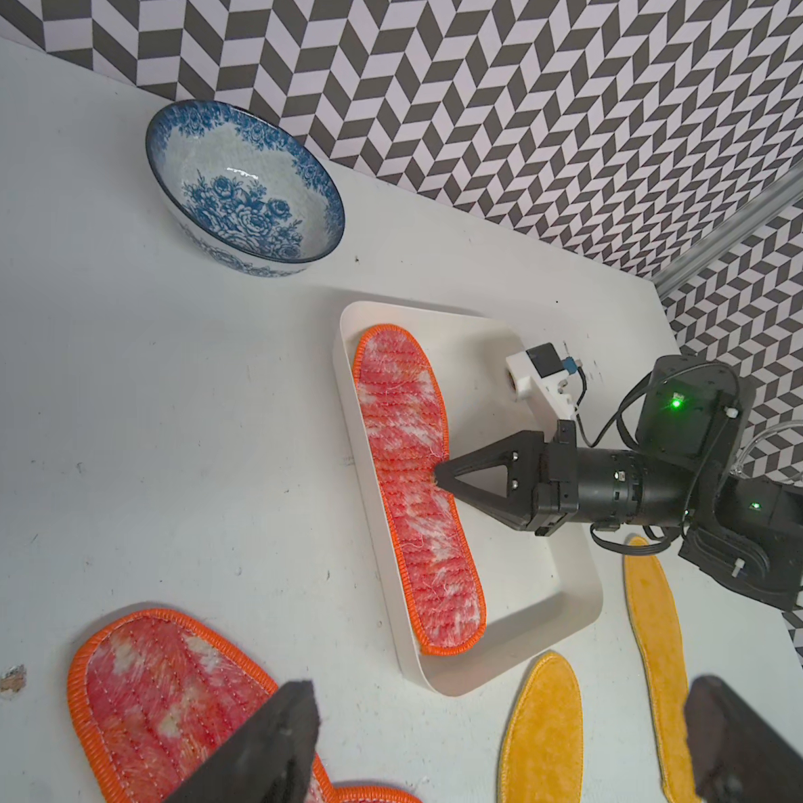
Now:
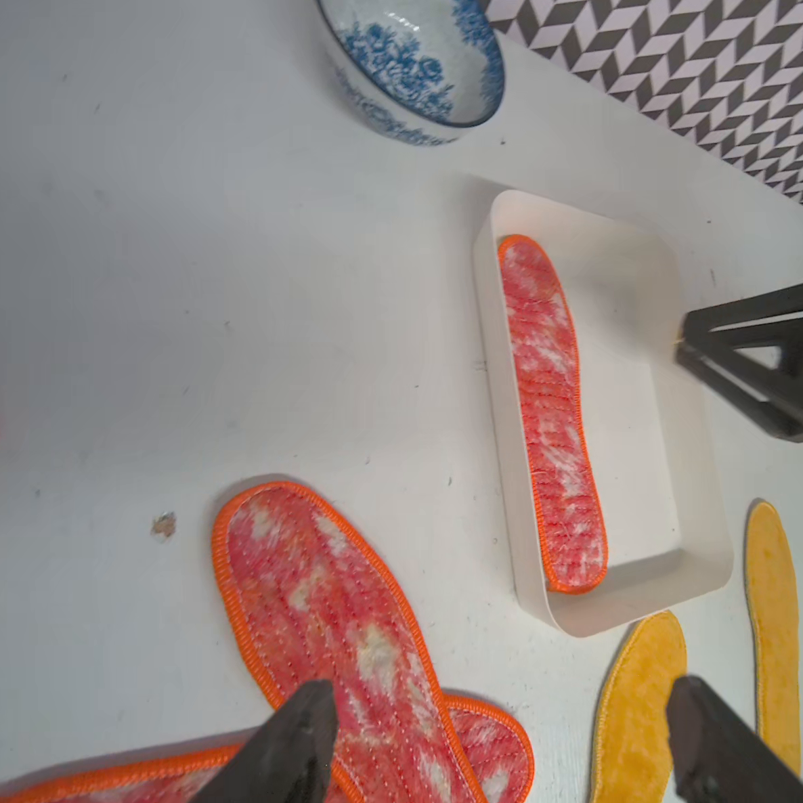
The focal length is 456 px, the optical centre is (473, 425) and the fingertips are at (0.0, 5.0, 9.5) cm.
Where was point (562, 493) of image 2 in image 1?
[432, 559]
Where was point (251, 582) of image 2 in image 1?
[114, 720]
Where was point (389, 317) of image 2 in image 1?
[252, 427]
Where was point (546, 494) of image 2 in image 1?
[413, 562]
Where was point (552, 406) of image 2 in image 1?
[418, 479]
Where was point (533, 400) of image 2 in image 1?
[396, 477]
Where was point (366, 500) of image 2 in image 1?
[239, 610]
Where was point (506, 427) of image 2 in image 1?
[373, 510]
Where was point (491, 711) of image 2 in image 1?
[389, 794]
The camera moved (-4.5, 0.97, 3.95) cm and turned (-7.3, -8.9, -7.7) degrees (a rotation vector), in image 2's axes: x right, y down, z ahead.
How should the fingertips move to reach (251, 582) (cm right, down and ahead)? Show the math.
Same point in image 1: (114, 720)
Lens distortion: small
Without the rotation = (114, 720) rotated by (7.3, 8.9, 7.7) degrees = (208, 582)
Shift in x = 208 - 251 = -43 px
Pixels from centre = 208 - 473 = -265 px
Depth = (focal length · move right - pixels from centre · move ahead) / shift = (456 · (-4.5) - (-265) · 3.95) / (-43) = (-2052 - (-1046.75)) / (-43) = -1005.25 / (-43) = 23.4 cm
Right of the camera ≈ -11.4 cm
Down from the camera ≈ 7.5 cm
Offset = (right, down, depth) - fingertips = (-11.4, 7.5, 23.4) - (0.0, 5.0, 9.5) = (-11.4, 2.5, 13.9) cm
Between the fingers? no
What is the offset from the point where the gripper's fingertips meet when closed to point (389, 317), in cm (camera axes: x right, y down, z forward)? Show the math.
Same point in image 1: (252, 427)
Lens distortion: small
Without the rotation = (252, 427) rotated by (7.3, 8.9, 7.7) degrees = (337, 347)
Shift in x = 337 - 389 = -52 px
Pixels from centre = 337 - 473 = -136 px
Depth = (focal length · move right - pixels from centre · move ahead) / shift = (456 · (-4.5) - (-136) · 3.95) / (-52) = (-2052 - (-537.2)) / (-52) = -1514.8 / (-52) = 29.1 cm
Right of the camera ≈ -5.3 cm
Down from the camera ≈ -6.4 cm
Offset = (right, down, depth) - fingertips = (-5.3, -6.4, 29.1) - (0.0, 5.0, 9.5) = (-5.3, -11.4, 19.6) cm
Between the fingers? no
